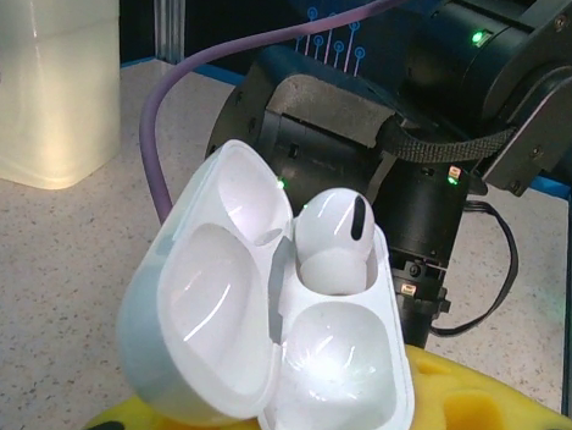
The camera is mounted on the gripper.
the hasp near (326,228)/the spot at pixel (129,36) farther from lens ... hasp not visible
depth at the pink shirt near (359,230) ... no pink shirt visible
the spot at pixel (404,199) depth (from camera) ... 21.0 cm
white charging case position in the image ... (327,397)
